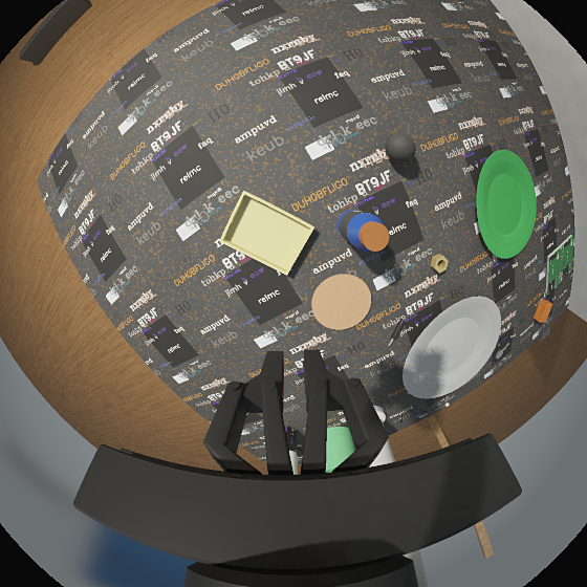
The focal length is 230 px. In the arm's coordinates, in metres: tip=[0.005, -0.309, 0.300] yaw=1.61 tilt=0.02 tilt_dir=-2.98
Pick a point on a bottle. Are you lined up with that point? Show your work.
Bottle: pixel (363, 231)
Where the gripper would land: (291, 254)
Offset right in the picture ≈ 0.075 m
Offset up in the picture ≈ 0.047 m
Picture right, in the arm's axes = (cos(yaw), sin(yaw)) = (cos(1.61), sin(1.61)) = (-0.039, 0.999)
Picture up, in the arm's axes = (-sin(yaw), cos(yaw)) = (-0.999, -0.039)
Move = offset right × picture right + offset up × picture up = 0.075 × (-0.039, 0.999) + 0.047 × (-0.999, -0.039) = (-0.050, 0.073) m
Goal = tip + move = (0.005, -0.309) + (-0.050, 0.073) = (-0.045, -0.236) m
Distance to move = √((-0.050)² + 0.073²) = 0.088 m
Lined up (within 0.02 m)? 0.088 ≥ 0.02, so no
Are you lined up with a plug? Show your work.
Plug: pixel (396, 330)
Where the gripper would land: (291, 254)
Offset right in the picture ≈ 0.181 m
Offset up in the picture ≈ -0.133 m
Picture right, in the arm's axes = (cos(yaw), sin(yaw)) = (cos(1.61), sin(1.61)) = (-0.039, 0.999)
Picture up, in the arm's axes = (-sin(yaw), cos(yaw)) = (-0.999, -0.039)
Move = offset right × picture right + offset up × picture up = 0.181 × (-0.039, 0.999) + (-0.133) × (-0.999, -0.039) = (0.126, 0.186) m
Goal = tip + move = (0.005, -0.309) + (0.126, 0.186) = (0.131, -0.123) m
Distance to move = √(0.126² + 0.186²) = 0.225 m
Lined up (within 0.02 m)? 0.225 ≥ 0.02, so no
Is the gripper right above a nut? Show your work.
Nut: pixel (441, 263)
Where the gripper would land: (291, 254)
Offset right in the picture ≈ 0.251 m
Offset up in the picture ≈ -0.013 m
Picture right, in the arm's axes = (cos(yaw), sin(yaw)) = (cos(1.61), sin(1.61)) = (-0.039, 0.999)
Picture up, in the arm's axes = (-sin(yaw), cos(yaw)) = (-0.999, -0.039)
Move = offset right × picture right + offset up × picture up = 0.251 × (-0.039, 0.999) + (-0.013) × (-0.999, -0.039) = (0.003, 0.251) m
Goal = tip + move = (0.005, -0.309) + (0.003, 0.251) = (0.008, -0.058) m
Distance to move = √(0.003² + 0.251²) = 0.251 m
Lined up (within 0.02 m)? 0.251 ≥ 0.02, so no
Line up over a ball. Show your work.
Ball: pixel (400, 148)
Where the gripper would land: (291, 254)
Offset right in the picture ≈ 0.141 m
Offset up in the picture ≈ 0.151 m
Picture right, in the arm's axes = (cos(yaw), sin(yaw)) = (cos(1.61), sin(1.61)) = (-0.039, 0.999)
Picture up, in the arm's axes = (-sin(yaw), cos(yaw)) = (-0.999, -0.039)
Move = offset right × picture right + offset up × picture up = 0.141 × (-0.039, 0.999) + 0.151 × (-0.999, -0.039) = (-0.156, 0.135) m
Goal = tip + move = (0.005, -0.309) + (-0.156, 0.135) = (-0.151, -0.174) m
Distance to move = √((-0.156)² + 0.135²) = 0.206 m
Lined up to begin with (within 0.02 m)? 0.206 ≥ 0.02, so no
